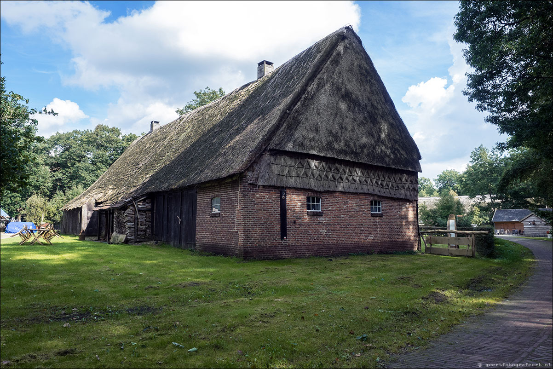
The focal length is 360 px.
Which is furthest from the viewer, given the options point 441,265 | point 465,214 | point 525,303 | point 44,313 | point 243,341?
point 465,214

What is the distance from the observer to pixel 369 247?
18.0 meters

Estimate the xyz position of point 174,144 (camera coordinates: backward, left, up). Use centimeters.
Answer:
(-2470, 706, 278)

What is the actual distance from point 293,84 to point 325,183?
16.5 ft

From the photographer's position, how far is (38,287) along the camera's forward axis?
7598 millimetres

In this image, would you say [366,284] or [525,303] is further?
[366,284]

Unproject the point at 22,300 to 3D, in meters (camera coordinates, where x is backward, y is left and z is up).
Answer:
(-6.71, 4.76, -2.17)

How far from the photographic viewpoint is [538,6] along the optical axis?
6008 mm

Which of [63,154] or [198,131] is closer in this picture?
[198,131]

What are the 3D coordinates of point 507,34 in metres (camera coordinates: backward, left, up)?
(-14.21, -9.15, 5.96)

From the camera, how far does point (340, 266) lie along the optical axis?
13.0 meters

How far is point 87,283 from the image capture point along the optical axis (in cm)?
861

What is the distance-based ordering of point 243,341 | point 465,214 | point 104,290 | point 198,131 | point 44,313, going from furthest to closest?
point 465,214
point 198,131
point 104,290
point 44,313
point 243,341

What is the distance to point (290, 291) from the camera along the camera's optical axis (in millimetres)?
8828

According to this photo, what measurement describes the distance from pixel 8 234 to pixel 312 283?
955 inches

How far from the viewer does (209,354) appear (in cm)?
483

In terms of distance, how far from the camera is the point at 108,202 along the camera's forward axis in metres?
23.9

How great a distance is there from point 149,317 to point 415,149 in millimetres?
18081

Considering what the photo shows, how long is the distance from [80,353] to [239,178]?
9.63 m

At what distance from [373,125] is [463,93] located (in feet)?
14.2

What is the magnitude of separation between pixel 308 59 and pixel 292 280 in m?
12.6

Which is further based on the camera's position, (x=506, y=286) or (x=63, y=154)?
(x=63, y=154)

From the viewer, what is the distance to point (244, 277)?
10406 millimetres
